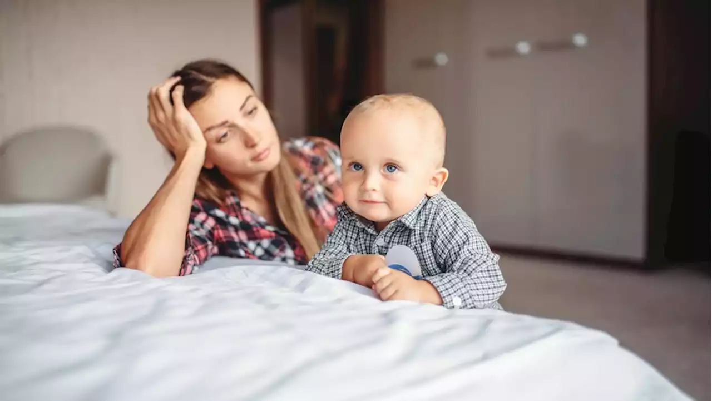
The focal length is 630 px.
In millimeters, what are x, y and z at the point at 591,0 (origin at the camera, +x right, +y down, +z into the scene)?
(987, -837, 2623)

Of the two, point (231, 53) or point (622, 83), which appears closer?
point (231, 53)

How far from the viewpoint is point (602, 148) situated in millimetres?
2641

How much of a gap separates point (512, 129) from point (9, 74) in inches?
86.9

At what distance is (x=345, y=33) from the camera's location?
345 centimetres

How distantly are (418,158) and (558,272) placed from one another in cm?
221

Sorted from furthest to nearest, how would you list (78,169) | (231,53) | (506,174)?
(506,174) → (231,53) → (78,169)

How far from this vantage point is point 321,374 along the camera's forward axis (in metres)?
0.36

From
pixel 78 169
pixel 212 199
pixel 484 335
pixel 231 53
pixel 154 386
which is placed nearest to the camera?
pixel 154 386

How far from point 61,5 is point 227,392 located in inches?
48.3

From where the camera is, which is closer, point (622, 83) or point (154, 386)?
point (154, 386)

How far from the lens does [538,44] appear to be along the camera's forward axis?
9.16 feet

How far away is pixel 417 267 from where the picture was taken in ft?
1.83

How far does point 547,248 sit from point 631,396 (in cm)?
253

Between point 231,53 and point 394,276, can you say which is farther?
point 231,53

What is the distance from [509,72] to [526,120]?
9.5 inches

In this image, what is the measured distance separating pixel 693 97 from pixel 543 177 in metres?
0.69

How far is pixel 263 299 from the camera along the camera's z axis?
1.72 feet

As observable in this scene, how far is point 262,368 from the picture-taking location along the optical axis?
0.37 metres

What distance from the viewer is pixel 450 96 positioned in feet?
10.2

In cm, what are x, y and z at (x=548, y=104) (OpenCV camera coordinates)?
(86, -43, 279)

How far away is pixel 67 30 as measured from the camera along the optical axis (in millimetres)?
1316

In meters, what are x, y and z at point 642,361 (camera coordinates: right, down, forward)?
(0.21, 0.12, 0.46)
